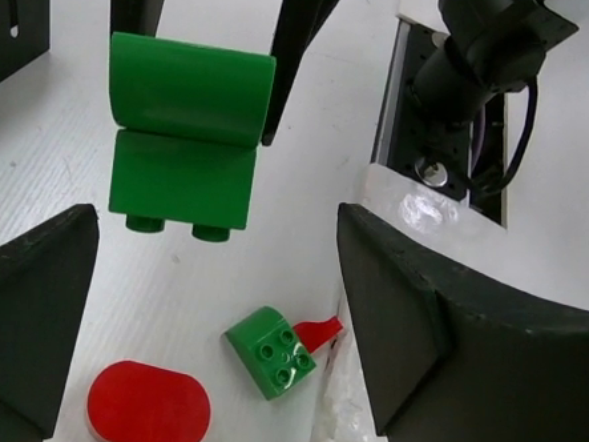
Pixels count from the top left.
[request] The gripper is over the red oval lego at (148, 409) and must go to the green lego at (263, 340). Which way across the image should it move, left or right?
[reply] Right.
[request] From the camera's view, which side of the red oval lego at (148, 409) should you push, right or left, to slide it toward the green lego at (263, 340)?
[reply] Left.
